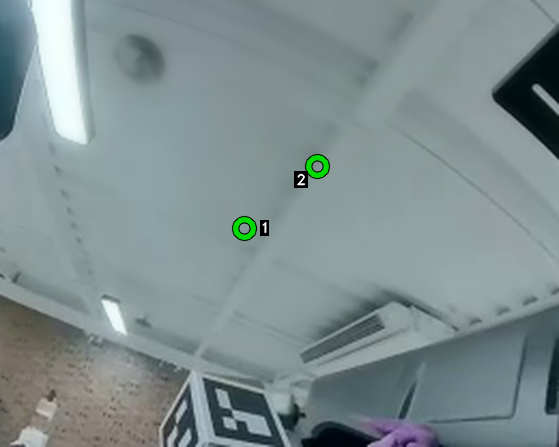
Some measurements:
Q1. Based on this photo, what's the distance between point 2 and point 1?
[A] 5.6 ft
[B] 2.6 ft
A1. [B] 2.6 ft

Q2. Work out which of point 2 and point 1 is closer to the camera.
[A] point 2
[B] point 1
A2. [A] point 2

